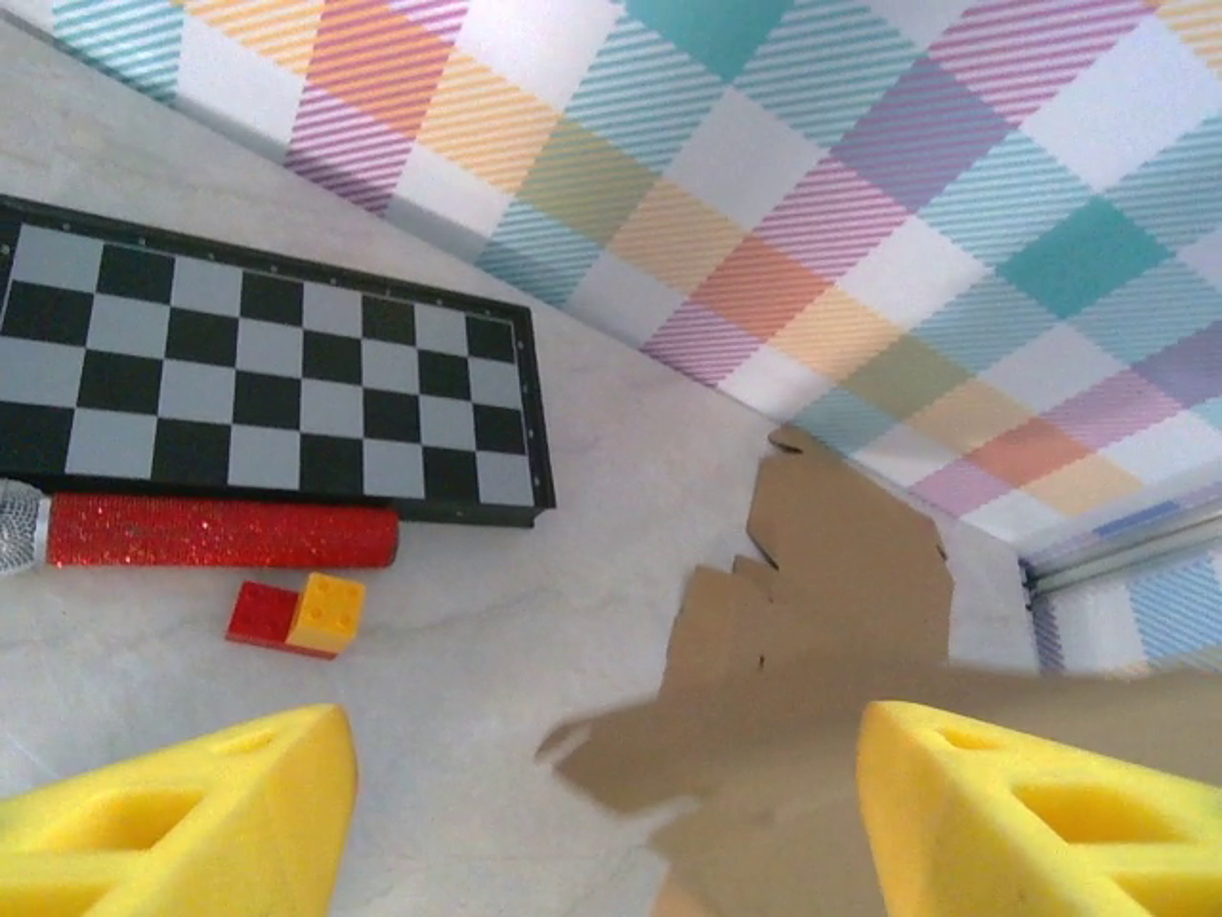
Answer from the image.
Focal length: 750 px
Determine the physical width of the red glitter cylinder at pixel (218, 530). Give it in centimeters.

3.8 centimeters

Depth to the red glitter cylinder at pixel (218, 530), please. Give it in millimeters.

426 millimeters

